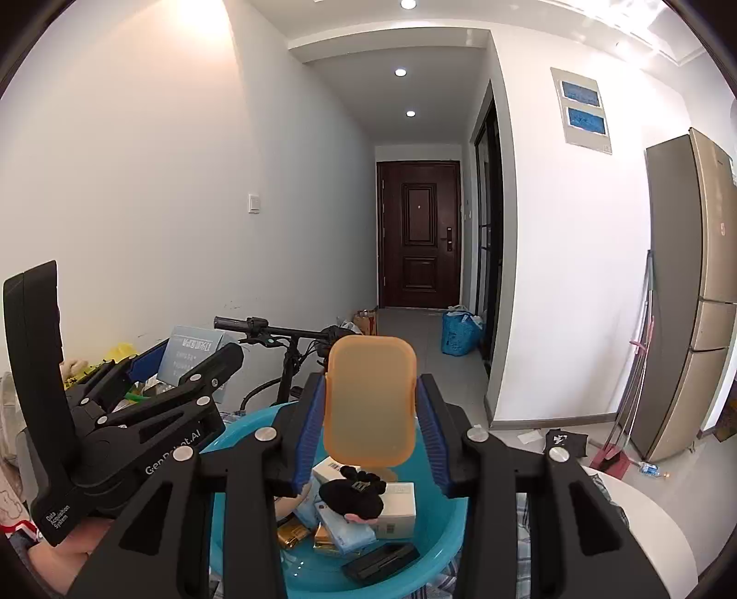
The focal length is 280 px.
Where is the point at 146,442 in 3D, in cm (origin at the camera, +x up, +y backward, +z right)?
(-5.4, -7.9, -9.0)

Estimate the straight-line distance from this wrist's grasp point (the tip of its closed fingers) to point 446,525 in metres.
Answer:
0.231

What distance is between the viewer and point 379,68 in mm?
1617

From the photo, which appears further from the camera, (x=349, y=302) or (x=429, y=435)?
(x=349, y=302)

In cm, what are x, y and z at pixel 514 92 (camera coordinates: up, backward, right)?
(113.2, -100.9, 77.2)

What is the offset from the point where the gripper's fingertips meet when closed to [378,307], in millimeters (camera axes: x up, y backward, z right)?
(53, -4196, 170)

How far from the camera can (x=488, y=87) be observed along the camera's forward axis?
1.362 meters

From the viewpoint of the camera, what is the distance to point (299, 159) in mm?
1633

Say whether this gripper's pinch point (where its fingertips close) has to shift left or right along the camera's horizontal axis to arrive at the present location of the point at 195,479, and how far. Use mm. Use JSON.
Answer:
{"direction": "left", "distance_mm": 49}

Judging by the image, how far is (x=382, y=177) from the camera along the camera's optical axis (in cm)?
384.7

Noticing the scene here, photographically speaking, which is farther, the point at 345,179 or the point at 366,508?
the point at 345,179

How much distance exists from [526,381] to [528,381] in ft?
0.050

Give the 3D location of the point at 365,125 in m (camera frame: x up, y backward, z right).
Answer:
(2.215, -2.918, -0.014)

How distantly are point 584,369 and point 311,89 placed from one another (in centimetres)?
262.5

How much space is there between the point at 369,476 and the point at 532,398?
151.0 centimetres

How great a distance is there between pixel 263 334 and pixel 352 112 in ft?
9.308

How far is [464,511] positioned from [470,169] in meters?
3.393

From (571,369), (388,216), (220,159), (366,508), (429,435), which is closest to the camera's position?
(429,435)

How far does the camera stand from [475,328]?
2.506 metres

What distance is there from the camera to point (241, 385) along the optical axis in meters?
1.233

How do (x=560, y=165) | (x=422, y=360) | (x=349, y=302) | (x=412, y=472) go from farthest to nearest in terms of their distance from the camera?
(x=349, y=302) → (x=422, y=360) → (x=560, y=165) → (x=412, y=472)

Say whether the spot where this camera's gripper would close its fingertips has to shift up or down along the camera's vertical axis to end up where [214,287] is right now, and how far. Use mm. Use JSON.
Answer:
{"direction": "up", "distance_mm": 123}

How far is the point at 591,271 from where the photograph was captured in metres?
1.150

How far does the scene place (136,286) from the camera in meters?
0.665

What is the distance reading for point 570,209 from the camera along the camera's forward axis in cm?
110.7

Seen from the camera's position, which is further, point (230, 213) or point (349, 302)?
point (349, 302)

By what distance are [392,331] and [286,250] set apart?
195.2 cm
